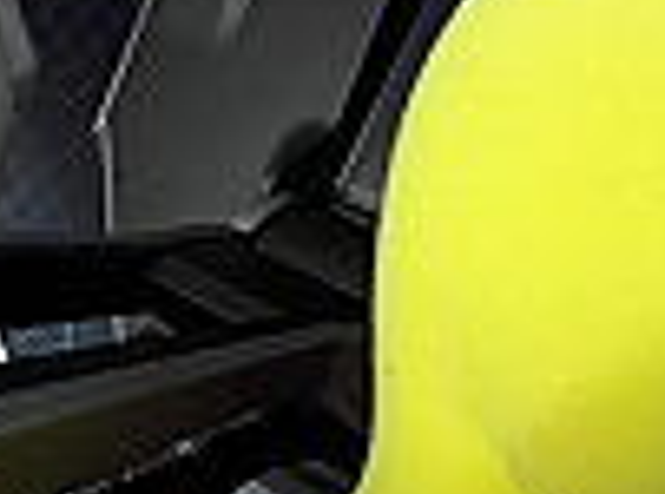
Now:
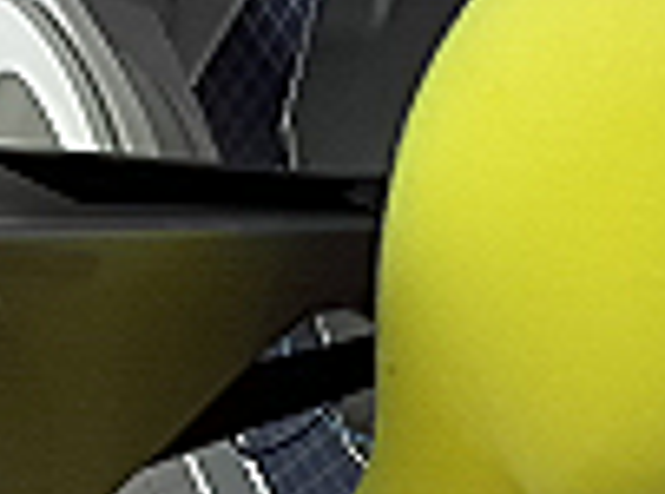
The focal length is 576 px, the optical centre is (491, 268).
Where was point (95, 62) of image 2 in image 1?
out of view
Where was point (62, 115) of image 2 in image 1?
out of view
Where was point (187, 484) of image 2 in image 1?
out of view
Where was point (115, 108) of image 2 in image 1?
out of view
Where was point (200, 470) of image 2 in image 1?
out of view
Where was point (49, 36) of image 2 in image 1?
out of view
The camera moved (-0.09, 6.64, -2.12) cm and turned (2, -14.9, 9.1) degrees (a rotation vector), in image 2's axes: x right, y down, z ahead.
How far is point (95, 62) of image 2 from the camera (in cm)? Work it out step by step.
In image 1: out of view, so can't triangulate
Estimated depth ~ 63.4 cm
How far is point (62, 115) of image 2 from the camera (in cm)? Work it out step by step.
In image 1: out of view, so can't triangulate
Estimated depth ~ 65.0 cm
